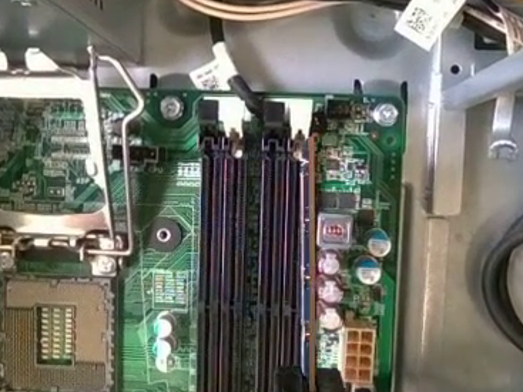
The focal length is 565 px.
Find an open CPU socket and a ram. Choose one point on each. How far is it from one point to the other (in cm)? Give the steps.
Open CPU socket: at (56, 332), depth ~ 19.8 cm
Ram: at (308, 264), depth ~ 18.8 cm
Gap in the image plane ~ 9.2 cm
Depth gap = 19.8 - 18.8 = 1.0 cm
Total distance = sqrt(gap in the image plane**2 + depth gap**2) = sqrt(9.2**2 + 1.0**2) = 9.3 cm
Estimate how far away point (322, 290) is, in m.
0.187
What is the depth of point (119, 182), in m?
0.193
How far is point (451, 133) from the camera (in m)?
0.194
